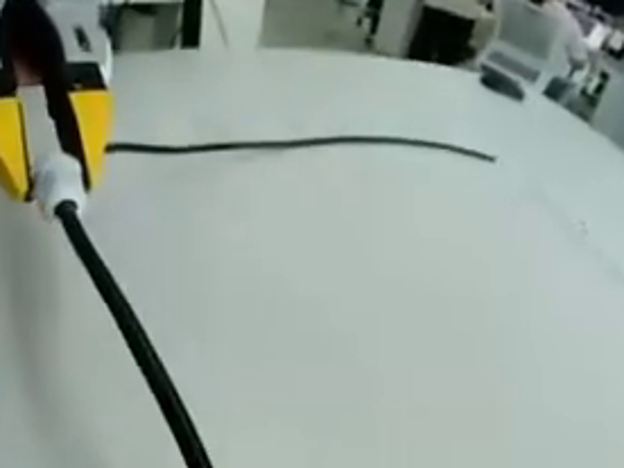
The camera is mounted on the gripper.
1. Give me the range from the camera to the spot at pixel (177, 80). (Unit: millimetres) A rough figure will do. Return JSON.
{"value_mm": 532}
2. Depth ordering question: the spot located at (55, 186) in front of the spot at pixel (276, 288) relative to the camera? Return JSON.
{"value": true}
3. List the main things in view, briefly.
Gripper, black cable, white fitting, white table, office background
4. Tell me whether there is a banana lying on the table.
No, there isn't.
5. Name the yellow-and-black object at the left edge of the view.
A robot gripper
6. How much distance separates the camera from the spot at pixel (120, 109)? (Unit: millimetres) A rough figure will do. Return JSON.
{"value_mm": 437}
